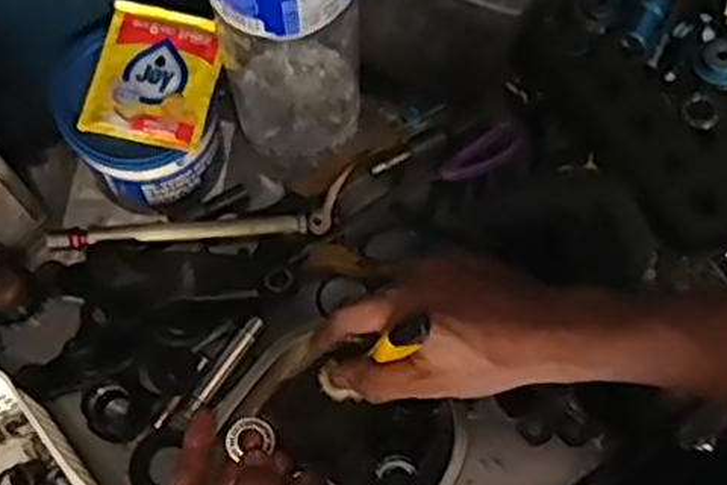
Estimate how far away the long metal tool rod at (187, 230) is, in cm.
61.8
